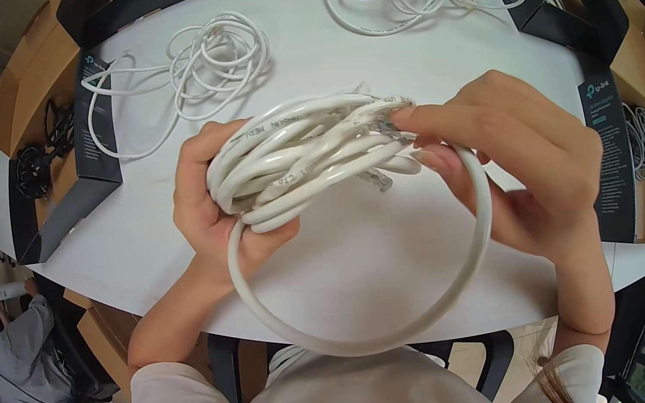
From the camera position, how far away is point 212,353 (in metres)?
0.393

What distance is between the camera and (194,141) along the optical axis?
0.112 meters

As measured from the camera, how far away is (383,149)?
0.107 m

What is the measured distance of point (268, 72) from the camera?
26.3 centimetres

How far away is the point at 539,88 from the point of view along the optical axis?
0.241m

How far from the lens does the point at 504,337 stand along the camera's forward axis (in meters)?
0.371

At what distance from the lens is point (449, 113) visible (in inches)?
3.27

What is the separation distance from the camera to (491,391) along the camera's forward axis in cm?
34.8
